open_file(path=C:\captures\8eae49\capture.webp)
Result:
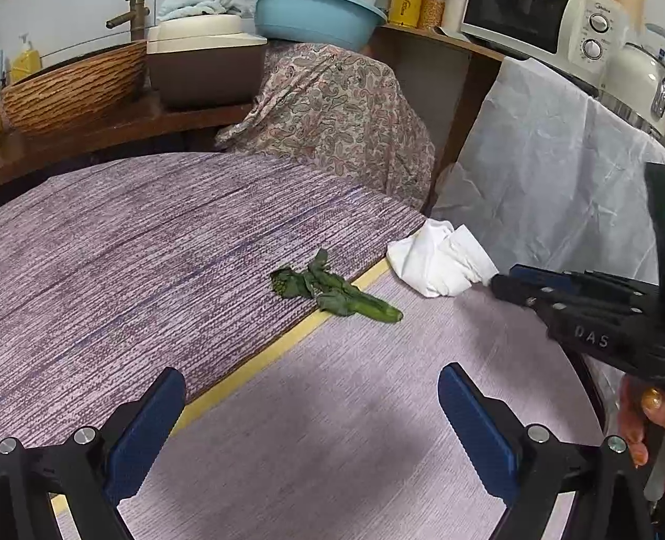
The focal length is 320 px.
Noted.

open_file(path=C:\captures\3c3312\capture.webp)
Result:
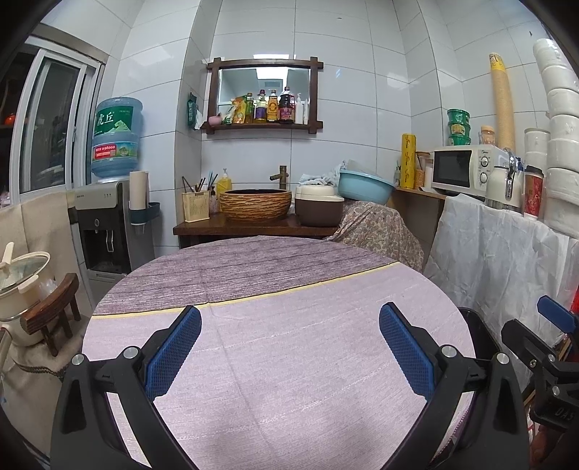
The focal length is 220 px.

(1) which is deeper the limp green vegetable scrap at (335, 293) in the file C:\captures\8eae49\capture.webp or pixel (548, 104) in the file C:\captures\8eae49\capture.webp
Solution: pixel (548, 104) in the file C:\captures\8eae49\capture.webp
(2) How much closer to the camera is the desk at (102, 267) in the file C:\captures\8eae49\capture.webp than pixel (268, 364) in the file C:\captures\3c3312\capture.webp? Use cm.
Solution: 4.5
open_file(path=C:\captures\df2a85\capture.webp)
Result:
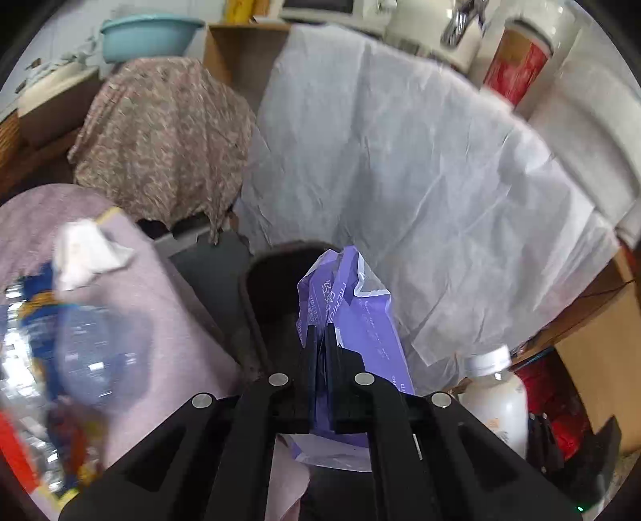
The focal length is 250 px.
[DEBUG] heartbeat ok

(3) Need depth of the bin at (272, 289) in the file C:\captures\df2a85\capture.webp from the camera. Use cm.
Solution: 51.2
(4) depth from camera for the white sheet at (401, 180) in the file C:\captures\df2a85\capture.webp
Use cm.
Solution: 35.0
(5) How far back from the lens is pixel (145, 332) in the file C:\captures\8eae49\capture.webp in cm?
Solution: 18.8
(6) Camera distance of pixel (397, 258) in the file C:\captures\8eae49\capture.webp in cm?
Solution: 26.7
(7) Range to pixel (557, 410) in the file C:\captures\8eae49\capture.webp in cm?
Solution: 19.1
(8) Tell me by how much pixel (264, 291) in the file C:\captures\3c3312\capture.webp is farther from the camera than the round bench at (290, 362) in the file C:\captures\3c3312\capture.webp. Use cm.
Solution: 18.3
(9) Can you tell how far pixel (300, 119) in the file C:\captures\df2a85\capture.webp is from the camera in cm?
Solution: 43.5
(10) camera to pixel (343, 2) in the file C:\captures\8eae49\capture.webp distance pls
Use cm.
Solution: 51.8
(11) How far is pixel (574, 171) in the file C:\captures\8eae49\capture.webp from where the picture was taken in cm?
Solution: 45.4
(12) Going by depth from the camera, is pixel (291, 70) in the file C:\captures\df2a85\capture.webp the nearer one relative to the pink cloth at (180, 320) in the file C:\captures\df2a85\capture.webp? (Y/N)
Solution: N
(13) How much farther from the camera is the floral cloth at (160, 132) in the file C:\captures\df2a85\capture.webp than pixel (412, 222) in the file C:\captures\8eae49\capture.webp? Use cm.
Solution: 15.7
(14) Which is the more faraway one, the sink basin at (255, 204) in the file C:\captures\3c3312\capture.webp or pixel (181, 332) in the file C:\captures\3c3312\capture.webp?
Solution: sink basin at (255, 204) in the file C:\captures\3c3312\capture.webp
